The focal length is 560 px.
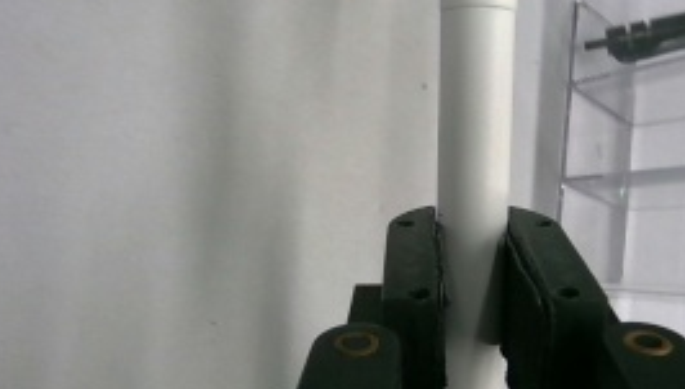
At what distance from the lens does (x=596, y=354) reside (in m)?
0.066

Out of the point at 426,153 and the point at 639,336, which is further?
the point at 426,153

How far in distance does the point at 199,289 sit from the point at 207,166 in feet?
0.094

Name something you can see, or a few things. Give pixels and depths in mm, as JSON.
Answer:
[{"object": "white pen", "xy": [477, 104], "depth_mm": 78}]

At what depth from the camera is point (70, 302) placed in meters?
0.118

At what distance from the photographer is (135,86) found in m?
0.128

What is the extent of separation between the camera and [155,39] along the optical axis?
0.131 m

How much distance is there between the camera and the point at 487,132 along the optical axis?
0.079 metres

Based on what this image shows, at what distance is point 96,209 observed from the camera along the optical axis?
12.2cm

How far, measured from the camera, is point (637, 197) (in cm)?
19.1

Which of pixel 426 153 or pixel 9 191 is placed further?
pixel 426 153

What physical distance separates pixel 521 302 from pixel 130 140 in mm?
90

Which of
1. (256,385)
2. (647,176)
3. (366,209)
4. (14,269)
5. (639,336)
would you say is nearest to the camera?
(639,336)

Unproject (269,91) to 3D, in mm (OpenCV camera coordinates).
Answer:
(-18, -26, 147)

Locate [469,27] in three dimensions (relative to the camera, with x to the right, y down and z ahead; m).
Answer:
(0.018, -0.023, 0.078)

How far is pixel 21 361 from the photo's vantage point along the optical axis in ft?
0.370

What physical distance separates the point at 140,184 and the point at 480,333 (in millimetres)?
80

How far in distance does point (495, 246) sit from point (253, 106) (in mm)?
81
